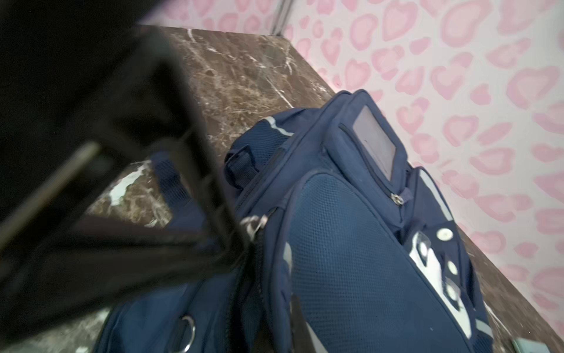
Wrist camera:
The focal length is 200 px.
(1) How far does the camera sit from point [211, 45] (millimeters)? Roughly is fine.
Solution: approximately 414 mm
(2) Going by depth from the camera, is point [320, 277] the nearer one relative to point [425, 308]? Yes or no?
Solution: yes
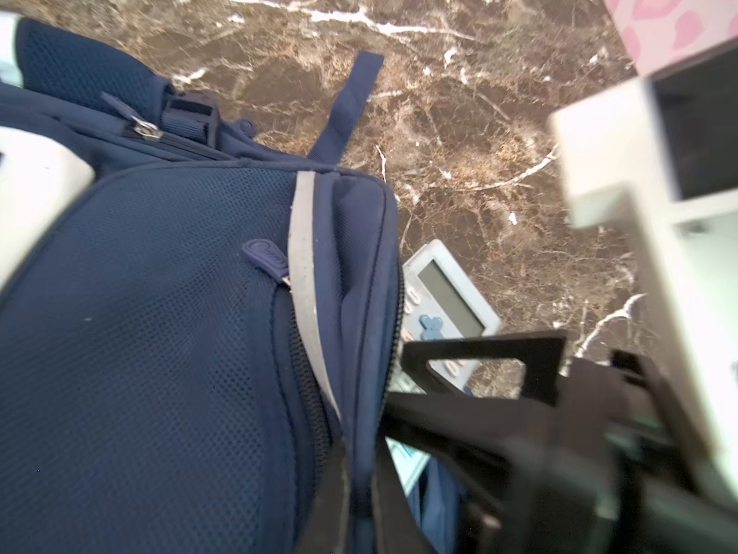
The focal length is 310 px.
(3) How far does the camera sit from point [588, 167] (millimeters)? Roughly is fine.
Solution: approximately 80 mm
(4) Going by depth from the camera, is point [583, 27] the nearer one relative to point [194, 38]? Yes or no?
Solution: no
